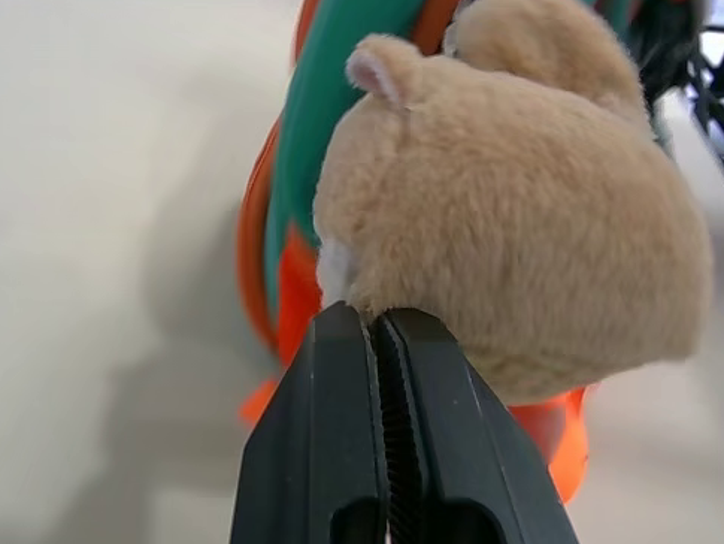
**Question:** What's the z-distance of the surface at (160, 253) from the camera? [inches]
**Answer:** That's 13.3 in.

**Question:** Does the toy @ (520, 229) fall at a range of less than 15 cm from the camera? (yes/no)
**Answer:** Yes.

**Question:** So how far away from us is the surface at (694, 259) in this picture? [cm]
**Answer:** 10.3 cm or so.

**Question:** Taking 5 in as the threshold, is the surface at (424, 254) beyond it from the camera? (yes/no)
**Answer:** No.

